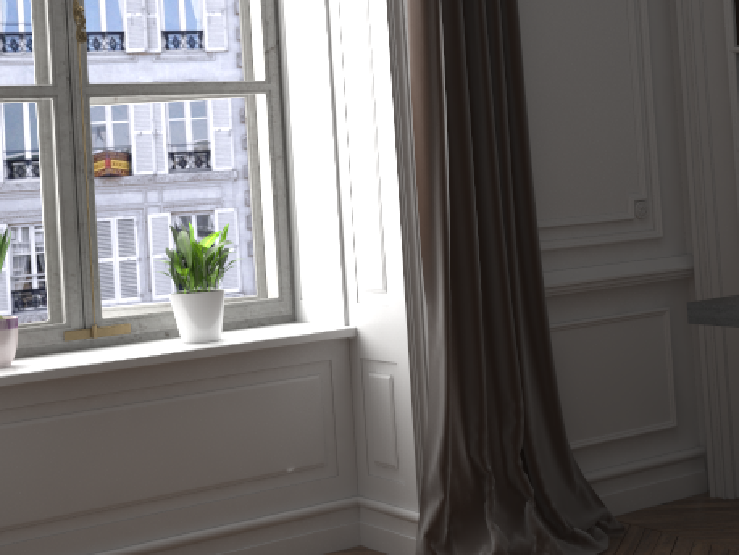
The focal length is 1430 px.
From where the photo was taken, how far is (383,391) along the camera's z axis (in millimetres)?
4466

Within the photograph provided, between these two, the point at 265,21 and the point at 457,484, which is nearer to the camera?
the point at 457,484

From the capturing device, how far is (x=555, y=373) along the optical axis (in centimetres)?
443

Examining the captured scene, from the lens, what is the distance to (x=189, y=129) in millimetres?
7609

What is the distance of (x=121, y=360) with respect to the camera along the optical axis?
4187 millimetres

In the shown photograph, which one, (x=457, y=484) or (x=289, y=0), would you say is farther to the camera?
(x=289, y=0)

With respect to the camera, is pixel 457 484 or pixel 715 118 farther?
pixel 715 118

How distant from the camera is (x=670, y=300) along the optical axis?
487cm

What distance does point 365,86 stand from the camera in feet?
14.4

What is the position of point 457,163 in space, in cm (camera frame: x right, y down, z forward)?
(26, -34, 423)

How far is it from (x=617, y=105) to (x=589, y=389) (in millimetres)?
951

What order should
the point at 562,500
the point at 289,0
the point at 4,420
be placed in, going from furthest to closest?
the point at 289,0 > the point at 562,500 > the point at 4,420

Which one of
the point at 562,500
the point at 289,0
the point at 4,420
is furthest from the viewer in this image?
the point at 289,0

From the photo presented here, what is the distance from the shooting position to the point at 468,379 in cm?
427

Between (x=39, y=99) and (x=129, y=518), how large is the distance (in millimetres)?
1276

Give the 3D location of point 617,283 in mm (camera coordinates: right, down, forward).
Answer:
(817, 21, 4683)

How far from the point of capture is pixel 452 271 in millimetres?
4263

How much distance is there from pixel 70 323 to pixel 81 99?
68cm

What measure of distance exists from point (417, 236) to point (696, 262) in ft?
3.55

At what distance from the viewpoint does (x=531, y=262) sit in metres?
4.39

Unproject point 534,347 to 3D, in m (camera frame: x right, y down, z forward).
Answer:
(0.51, 0.22, 4.43)

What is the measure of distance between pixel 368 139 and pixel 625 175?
936 mm

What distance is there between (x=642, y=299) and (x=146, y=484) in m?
1.72
